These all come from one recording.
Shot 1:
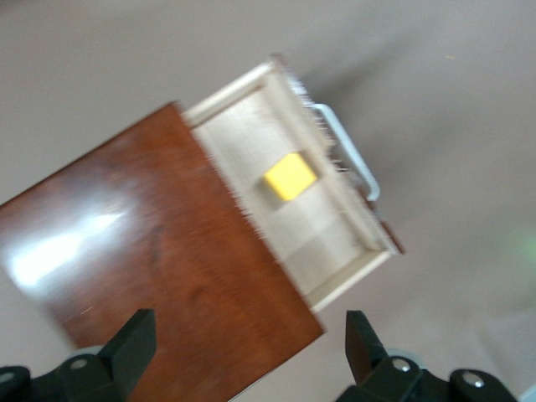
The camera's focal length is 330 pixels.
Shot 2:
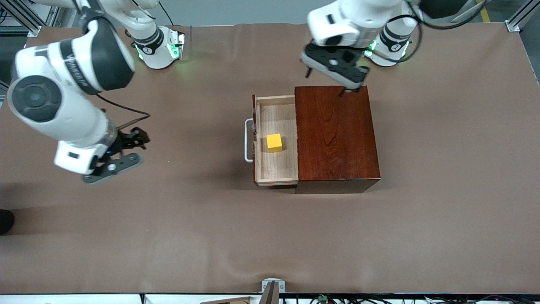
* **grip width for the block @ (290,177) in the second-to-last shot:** 2.4 inches.
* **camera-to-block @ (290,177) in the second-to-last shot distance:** 17.8 inches.
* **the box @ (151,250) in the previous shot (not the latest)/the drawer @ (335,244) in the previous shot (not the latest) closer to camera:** The box.
